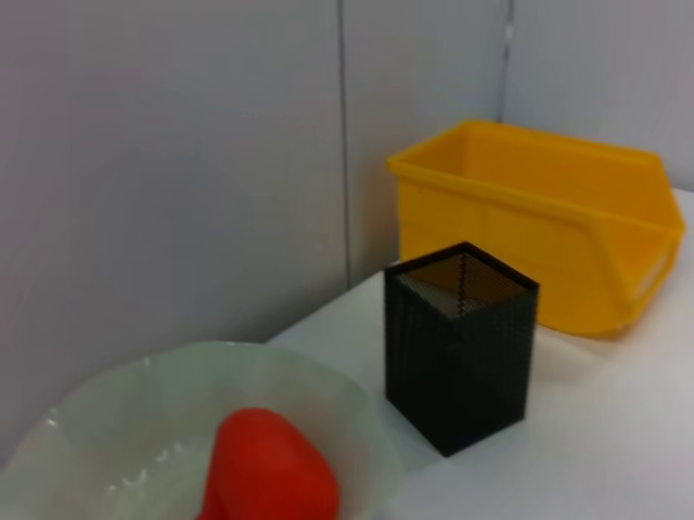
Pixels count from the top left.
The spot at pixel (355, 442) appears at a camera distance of 421 millimetres.
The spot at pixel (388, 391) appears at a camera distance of 480 millimetres.
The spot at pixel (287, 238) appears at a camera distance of 555 millimetres.
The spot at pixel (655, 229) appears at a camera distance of 578 millimetres.
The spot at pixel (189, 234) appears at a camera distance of 465 millimetres.
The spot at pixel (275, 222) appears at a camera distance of 535 millimetres.
